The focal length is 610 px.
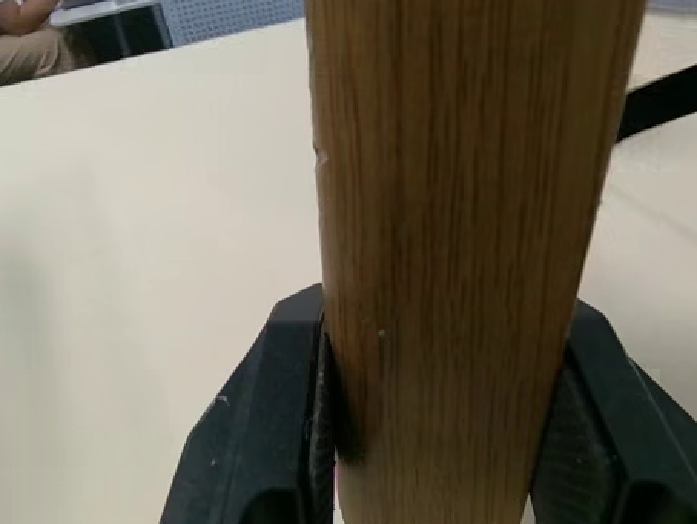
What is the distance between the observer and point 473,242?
61mm

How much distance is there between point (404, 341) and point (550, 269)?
0.058ft

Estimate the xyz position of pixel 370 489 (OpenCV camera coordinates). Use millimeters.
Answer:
(3, 32, 85)

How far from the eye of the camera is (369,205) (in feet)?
0.199

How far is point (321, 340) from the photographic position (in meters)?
0.075

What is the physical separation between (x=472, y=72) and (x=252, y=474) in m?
0.043

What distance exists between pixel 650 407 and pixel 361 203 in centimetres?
3.7

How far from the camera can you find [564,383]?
68 mm

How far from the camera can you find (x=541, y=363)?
0.068 metres

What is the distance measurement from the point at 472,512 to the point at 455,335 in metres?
0.034

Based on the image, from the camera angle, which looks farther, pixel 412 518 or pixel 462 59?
pixel 412 518

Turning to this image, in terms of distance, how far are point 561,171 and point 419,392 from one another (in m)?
0.030

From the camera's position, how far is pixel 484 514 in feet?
0.281

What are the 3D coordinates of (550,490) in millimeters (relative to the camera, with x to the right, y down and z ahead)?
(25, 28, 75)

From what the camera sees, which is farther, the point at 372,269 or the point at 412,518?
the point at 412,518

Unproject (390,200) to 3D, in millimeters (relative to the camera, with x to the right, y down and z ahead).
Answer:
(4, -6, 60)

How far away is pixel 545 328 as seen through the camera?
0.215ft

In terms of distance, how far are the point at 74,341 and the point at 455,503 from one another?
0.679 ft

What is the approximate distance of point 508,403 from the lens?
7.1 cm

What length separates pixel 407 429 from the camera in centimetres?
7.6
